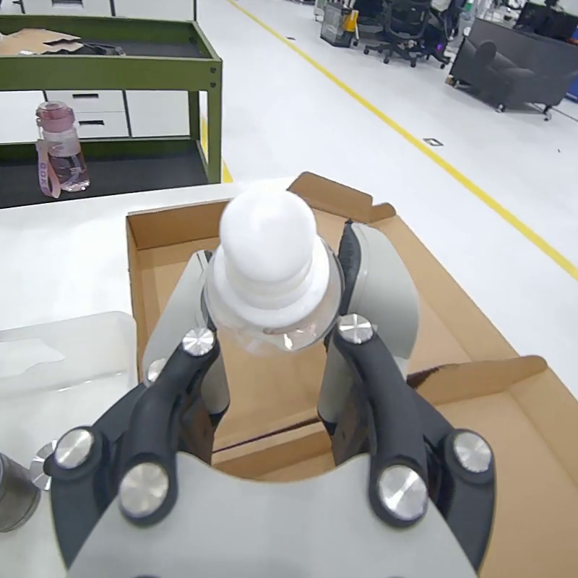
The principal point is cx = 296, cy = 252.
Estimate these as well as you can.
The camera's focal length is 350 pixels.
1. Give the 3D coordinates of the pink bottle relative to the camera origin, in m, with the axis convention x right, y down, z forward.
(-0.554, -0.236, 0.824)
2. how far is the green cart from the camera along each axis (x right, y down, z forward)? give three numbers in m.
(-0.432, -0.290, 0.557)
